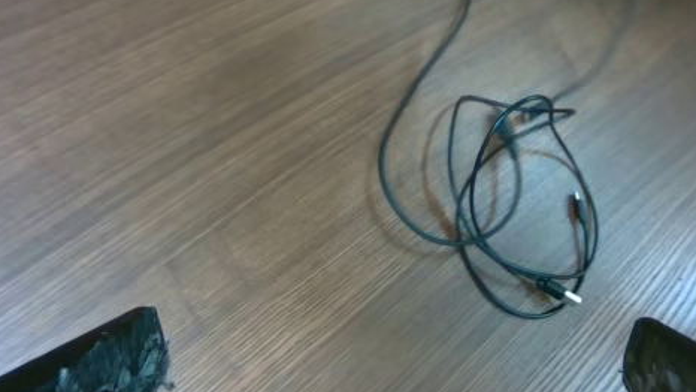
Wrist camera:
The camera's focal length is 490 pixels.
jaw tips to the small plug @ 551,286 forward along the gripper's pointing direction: 23.8 centimeters.
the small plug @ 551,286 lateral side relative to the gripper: Right.
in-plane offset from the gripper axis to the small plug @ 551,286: 12.2 centimeters to the right; 18.8 centimeters down.
